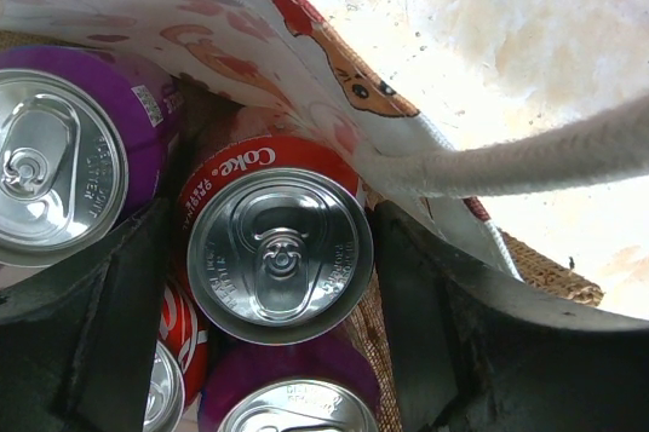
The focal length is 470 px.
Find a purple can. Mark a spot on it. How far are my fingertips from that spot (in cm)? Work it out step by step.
Where the fingertips would meet: at (274, 214), depth ≈ 14.9 cm
Purple can: at (51, 140), depth ≈ 12.5 cm
Ahead = object depth - fingertip depth = 12.5 - 14.9 = -2.4 cm
Right of the fingertips ≈ -5.9 cm
Down from the fingertips ≈ -2.2 cm
Straight-line distance = sqrt(ahead^2 + right^2 + down^2) = sqrt((-2.4)^2 + (-5.9)^2 + (-2.2)^2) = 6.7 cm
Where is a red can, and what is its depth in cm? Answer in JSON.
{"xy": [183, 324], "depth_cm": 14.7}
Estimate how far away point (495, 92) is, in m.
0.247
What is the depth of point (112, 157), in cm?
12.8
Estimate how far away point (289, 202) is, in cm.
13.1
